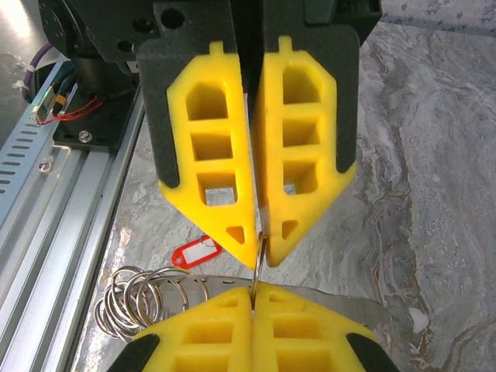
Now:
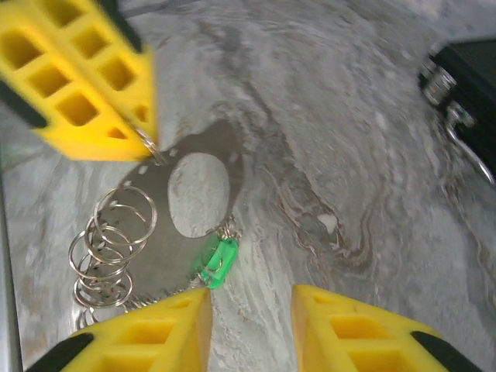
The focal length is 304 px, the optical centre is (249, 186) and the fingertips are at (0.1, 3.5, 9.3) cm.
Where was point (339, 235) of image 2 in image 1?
[424, 341]
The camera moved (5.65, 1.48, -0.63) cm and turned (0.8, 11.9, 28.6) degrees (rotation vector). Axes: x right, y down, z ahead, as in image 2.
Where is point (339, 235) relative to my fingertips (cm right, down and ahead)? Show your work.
In image 1: (424, 341)
Lens distortion: small
Corrected for the turn = (424, 341) rotated by (-0.8, -11.9, -28.6) degrees = (397, 251)
Parallax in x = 397 - 339 = 58 px
Pixels from centre = 397 - 249 = 148 px
Depth = (focal length * move right - pixels from centre * move ahead) / parallax = (304 * 5.65 - 148 * (-0.63)) / 58 = (1717.6 - (-93.24)) / 58 = 1810.84 / 58 = 31.2 cm
Right of the camera: about 9.4 cm
Down from the camera: about 5.1 cm
Offset = (right, down, depth) - fingertips = (9.4, 5.1, 31.2) - (0.1, 3.5, 9.3) = (9.3, 1.6, 21.9) cm
Would closing now pinch that exact spot? no
